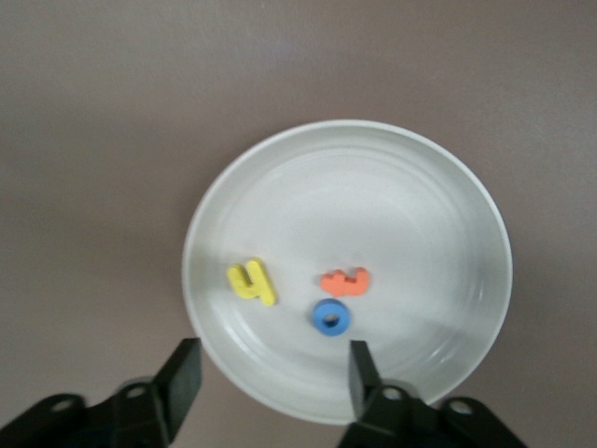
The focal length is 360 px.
Q1. Which one is more in the foreground, point (265, 199) or point (388, 427)? Tell me briefly.
A1. Of point (265, 199) and point (388, 427), the one in front from the camera's view is point (388, 427).

Q2. If I drew a straight line from point (354, 159) to point (265, 199), how long would it be? Tell me briefly.
A2. The distance separating point (354, 159) and point (265, 199) is roughly 6 cm.

Q3. How far off is point (509, 317) from whoever took this picture? Tell me briefly.
A3. Relative to the camera, point (509, 317) sits at a depth of 24 cm.

Q4. Point (354, 159) is how far from the camera? Tell me briefly.
A4. The distance between the lens and point (354, 159) is 22 cm.

Q5. What is the depth value of point (456, 129)? Tell me briefly.
A5. Relative to the camera, point (456, 129) sits at a depth of 22 cm.

